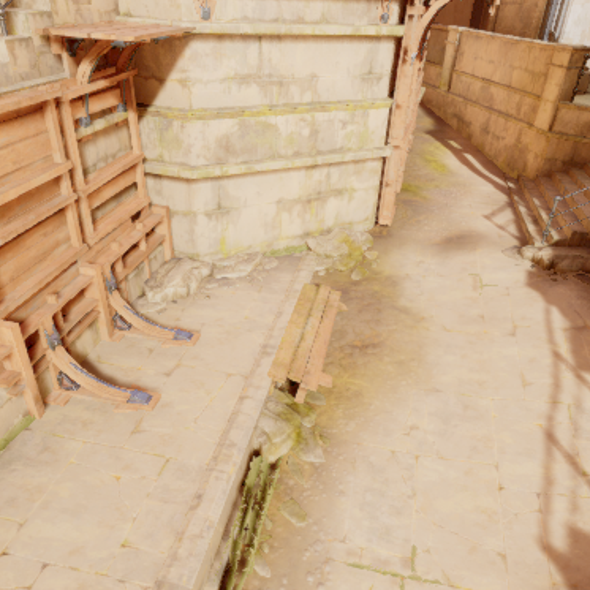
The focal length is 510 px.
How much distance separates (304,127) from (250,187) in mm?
1475

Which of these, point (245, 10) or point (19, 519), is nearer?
point (19, 519)

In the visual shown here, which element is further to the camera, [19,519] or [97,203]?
[97,203]

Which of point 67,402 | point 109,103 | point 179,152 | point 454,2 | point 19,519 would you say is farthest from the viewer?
point 454,2

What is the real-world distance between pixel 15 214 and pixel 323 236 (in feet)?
19.6

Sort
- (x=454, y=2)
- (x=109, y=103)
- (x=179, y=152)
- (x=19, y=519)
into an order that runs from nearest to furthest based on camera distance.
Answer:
(x=19, y=519), (x=109, y=103), (x=179, y=152), (x=454, y=2)

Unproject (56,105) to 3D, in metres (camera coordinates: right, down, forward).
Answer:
(-3.00, -2.38, 6.50)

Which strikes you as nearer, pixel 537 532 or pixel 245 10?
pixel 537 532

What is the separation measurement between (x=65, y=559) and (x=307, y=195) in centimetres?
736

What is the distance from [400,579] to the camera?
5.60 metres

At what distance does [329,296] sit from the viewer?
9.22 metres

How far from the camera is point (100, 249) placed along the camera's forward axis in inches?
301

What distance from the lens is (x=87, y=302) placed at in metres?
7.26

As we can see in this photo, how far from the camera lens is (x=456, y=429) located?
283 inches

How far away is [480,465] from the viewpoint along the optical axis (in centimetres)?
672

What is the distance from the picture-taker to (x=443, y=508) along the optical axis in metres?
6.30

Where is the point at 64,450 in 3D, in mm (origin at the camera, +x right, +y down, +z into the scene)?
(-2684, 1814, 5919)

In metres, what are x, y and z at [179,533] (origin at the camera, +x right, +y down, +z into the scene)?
(-1.15, 2.40, 5.04)

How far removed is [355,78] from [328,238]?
10.0 ft

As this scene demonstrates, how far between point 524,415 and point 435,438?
1.40 metres

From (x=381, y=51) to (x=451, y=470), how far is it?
24.3 feet

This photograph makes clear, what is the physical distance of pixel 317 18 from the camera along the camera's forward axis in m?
8.60

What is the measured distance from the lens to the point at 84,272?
717cm
